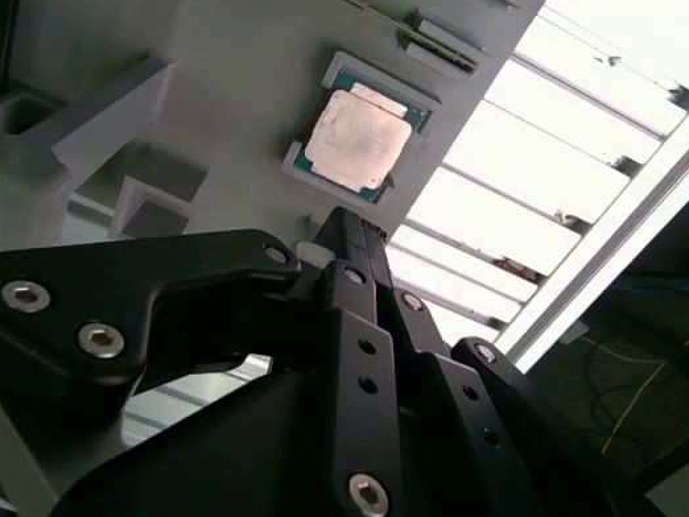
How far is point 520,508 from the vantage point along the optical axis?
0.242ft

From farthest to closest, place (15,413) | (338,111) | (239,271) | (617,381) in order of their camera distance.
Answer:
1. (617,381)
2. (338,111)
3. (239,271)
4. (15,413)

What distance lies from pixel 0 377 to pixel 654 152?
1.013 ft

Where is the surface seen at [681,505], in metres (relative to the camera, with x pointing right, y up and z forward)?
(1.001, -0.736, 1.589)

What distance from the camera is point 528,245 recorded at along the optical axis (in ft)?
1.021

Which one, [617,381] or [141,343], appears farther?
[617,381]

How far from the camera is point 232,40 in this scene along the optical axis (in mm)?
244

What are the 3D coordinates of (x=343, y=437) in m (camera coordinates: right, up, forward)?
(0.000, -0.024, 0.071)

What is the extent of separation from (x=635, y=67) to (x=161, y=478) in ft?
0.932

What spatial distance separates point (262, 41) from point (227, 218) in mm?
97

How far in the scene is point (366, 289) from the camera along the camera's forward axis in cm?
12.5

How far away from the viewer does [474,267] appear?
31.9cm

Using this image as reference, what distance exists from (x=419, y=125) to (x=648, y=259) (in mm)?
1148

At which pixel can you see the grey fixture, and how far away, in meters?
(159,32), 0.241 meters

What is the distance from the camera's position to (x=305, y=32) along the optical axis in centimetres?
24.3

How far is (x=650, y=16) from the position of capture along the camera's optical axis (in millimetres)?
249

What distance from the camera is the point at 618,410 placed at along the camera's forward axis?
150.3 centimetres

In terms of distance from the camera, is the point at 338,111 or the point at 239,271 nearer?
the point at 239,271
